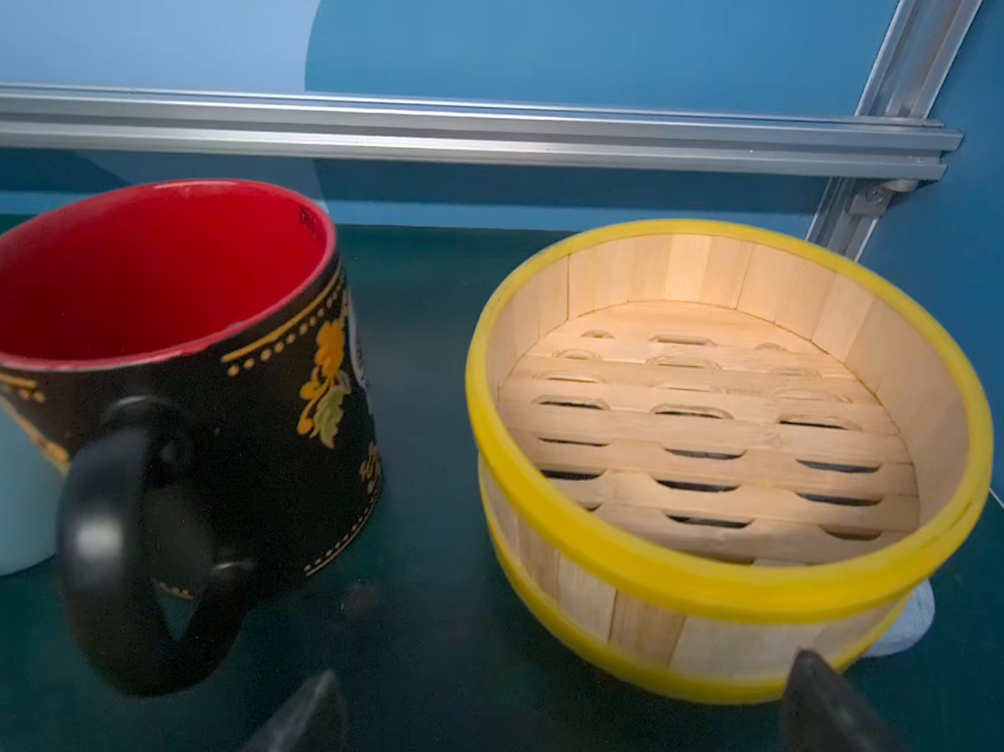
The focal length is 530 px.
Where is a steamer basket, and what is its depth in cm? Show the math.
Location: (730, 415)
Edges: (547, 627), (858, 266)
Span in the image = sqrt((858 - 547)^2 + (627 - 266)^2) = 476 px
True span: about 18.5 cm
Distance = focal length * true span / span in the image = 530 * 18.5 / 476 = 20.6 cm
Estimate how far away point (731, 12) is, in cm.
34.4
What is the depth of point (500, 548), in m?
0.18
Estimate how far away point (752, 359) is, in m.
0.24
